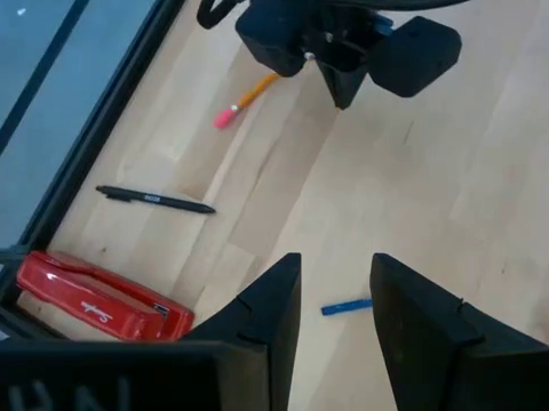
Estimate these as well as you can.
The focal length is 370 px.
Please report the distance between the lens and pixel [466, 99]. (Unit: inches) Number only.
14.1
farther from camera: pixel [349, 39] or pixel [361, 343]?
pixel [361, 343]
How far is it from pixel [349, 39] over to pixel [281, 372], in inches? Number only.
10.1
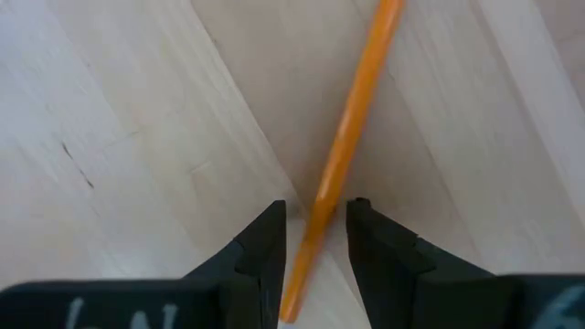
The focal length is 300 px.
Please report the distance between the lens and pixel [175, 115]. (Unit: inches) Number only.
4.2
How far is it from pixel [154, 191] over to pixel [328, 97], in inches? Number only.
3.0
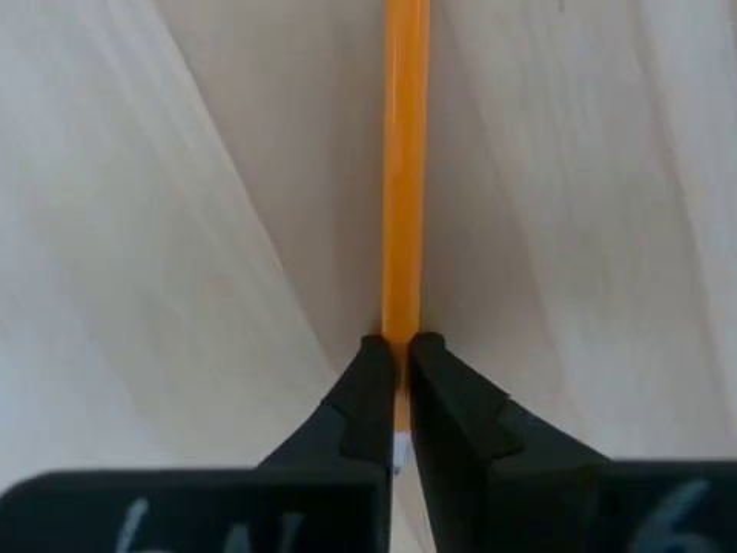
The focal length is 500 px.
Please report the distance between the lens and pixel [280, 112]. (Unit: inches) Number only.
3.7
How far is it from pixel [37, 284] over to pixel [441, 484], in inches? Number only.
3.7
